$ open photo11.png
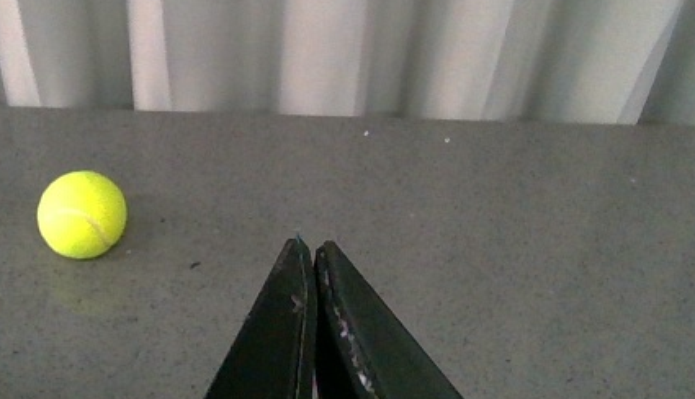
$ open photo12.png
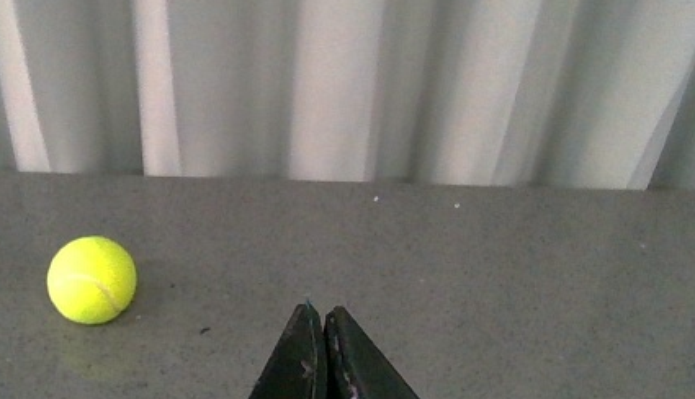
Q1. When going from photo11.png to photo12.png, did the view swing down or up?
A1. Up.

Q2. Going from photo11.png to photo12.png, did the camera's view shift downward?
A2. No.

